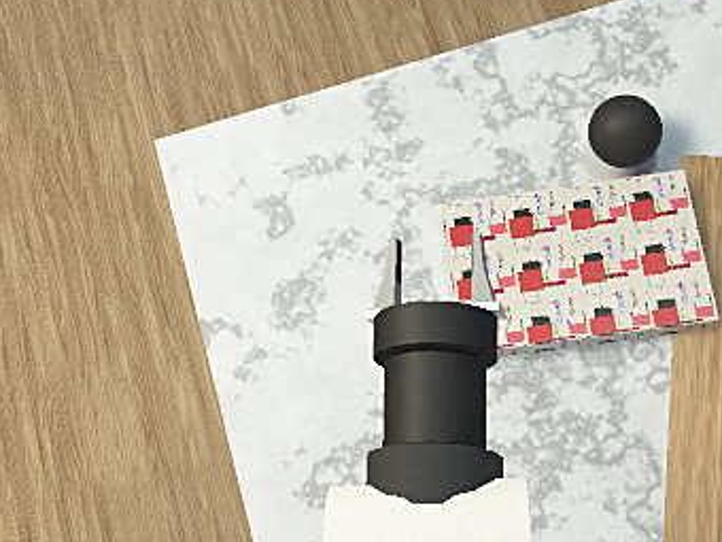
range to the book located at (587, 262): 4.2 feet
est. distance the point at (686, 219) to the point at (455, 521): 1.8 feet
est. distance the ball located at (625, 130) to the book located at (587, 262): 0.4 feet
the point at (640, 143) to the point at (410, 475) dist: 1.8 feet
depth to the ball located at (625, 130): 4.2 feet
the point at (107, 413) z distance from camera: 6.9 feet
